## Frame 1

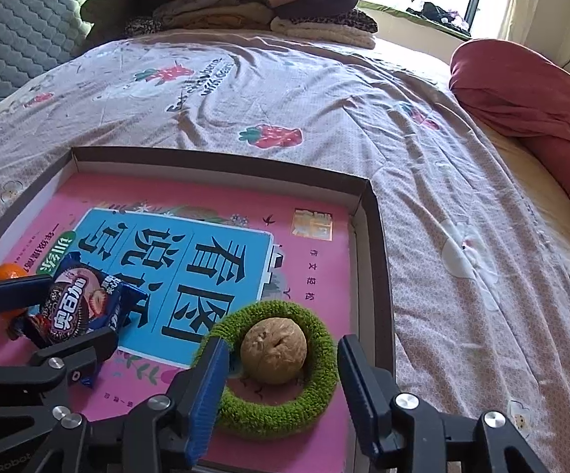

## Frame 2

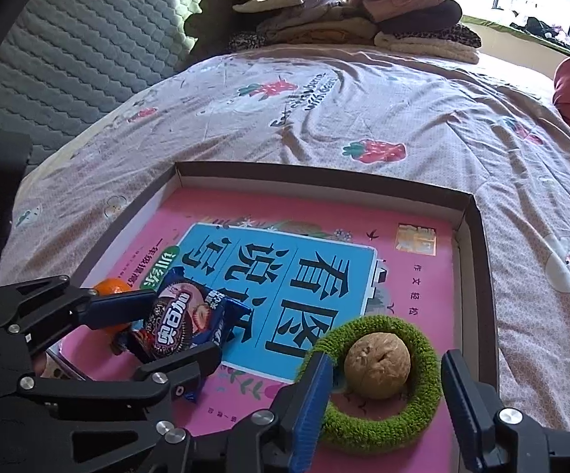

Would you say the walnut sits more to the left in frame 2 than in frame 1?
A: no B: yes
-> A
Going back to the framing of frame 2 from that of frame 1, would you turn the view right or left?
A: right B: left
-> B
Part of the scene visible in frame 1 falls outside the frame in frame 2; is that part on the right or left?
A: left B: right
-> B
